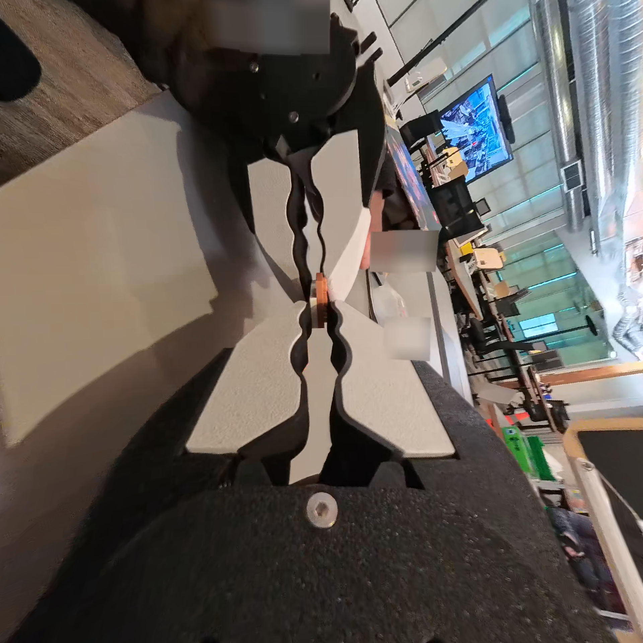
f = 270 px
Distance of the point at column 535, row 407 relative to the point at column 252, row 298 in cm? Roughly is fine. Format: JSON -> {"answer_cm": 642}
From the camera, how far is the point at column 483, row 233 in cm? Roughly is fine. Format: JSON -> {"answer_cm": 252}
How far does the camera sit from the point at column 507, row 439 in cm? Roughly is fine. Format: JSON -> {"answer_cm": 146}
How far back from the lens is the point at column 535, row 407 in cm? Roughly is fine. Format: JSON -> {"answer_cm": 497}
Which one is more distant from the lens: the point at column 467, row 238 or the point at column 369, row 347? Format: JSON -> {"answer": "point at column 467, row 238"}
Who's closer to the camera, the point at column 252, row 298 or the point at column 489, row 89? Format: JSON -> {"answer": "point at column 252, row 298"}
